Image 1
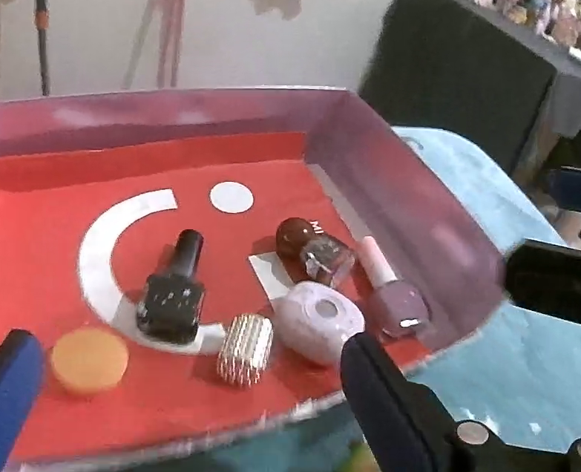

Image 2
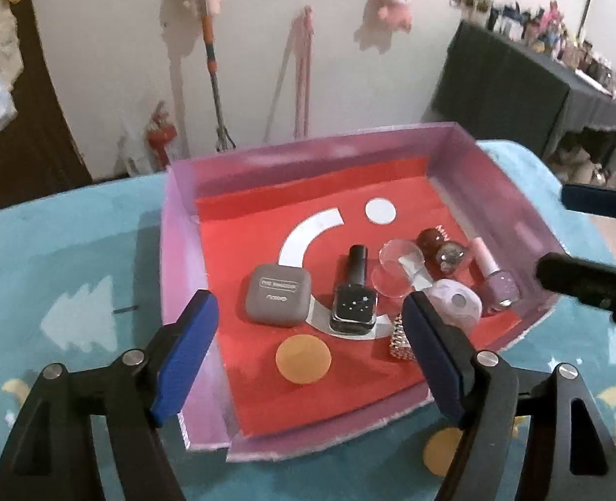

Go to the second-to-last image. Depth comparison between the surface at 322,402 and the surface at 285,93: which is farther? the surface at 285,93
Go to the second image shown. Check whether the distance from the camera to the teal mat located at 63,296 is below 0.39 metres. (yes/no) yes
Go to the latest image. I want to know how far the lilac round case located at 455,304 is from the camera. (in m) 0.221 metres
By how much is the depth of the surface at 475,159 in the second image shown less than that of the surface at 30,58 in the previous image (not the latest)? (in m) 0.760 metres
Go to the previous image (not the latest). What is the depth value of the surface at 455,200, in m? 0.297 metres
